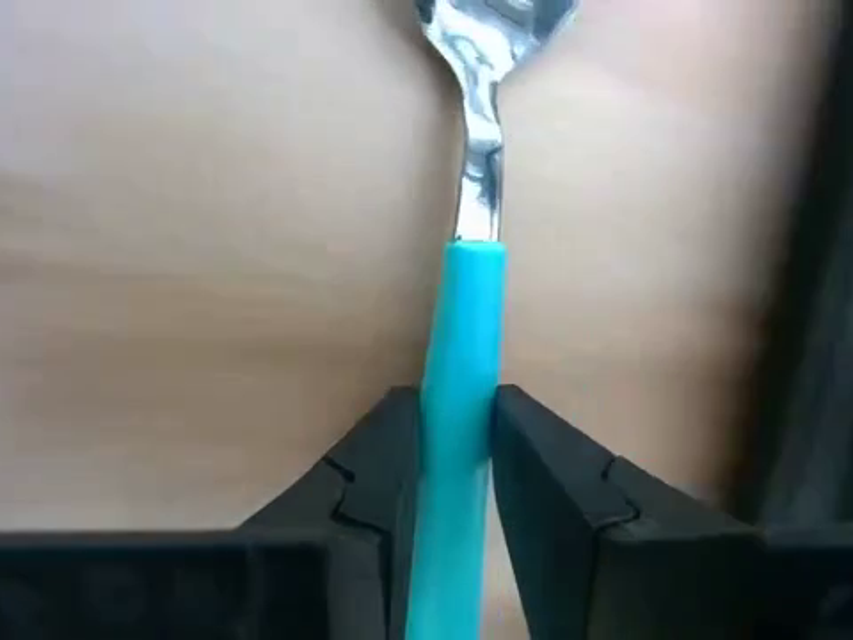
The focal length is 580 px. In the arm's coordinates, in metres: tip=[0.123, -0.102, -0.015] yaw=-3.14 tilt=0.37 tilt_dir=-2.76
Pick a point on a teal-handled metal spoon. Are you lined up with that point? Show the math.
Teal-handled metal spoon: pixel (457, 358)
Spot straight below the gripper: (464, 418)
Gap right in the picture ≈ -0.005 m
Gap up in the picture ≈ 0.014 m
Picture right, in the arm's axes = (cos(yaw), sin(yaw)) = (cos(-3.14), sin(-3.14)) = (-1.000, -0.002)
Picture up, in the arm's axes = (-sin(yaw), cos(yaw)) = (0.002, -1.000)
Move = gap right * picture right + gap up * picture up = -0.005 * (-1.000, -0.002) + 0.014 * (0.002, -1.000) = (0.005, -0.014) m
New position = tip + move = (0.123, -0.102) + (0.005, -0.014) = (0.128, -0.116) m
Distance to move = sqrt(0.005^2 + (-0.014)^2) = 0.015 m
Lined up (within 0.02 m)? 0.015 < 0.02, so yes
